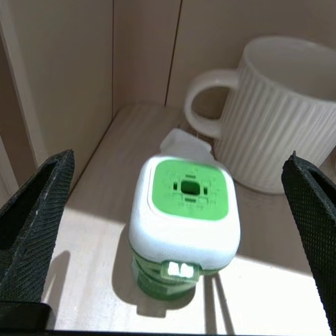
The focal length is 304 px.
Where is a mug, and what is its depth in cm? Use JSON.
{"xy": [289, 111], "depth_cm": 19.2}
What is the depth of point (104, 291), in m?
0.191
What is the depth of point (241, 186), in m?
0.259
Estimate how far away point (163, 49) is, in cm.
28.3
